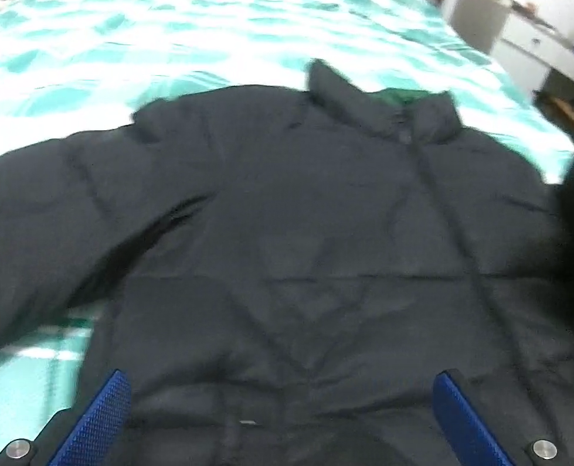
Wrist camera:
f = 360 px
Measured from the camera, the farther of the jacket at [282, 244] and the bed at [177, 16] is the bed.
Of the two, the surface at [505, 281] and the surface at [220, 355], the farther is the surface at [505, 281].
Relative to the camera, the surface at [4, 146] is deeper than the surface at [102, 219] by 7.9 cm.
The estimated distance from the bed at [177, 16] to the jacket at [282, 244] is 71.6 cm.
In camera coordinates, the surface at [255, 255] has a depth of 22.5 cm.
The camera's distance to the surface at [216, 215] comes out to 23.7 cm.
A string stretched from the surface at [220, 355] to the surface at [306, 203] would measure 14.0 cm.
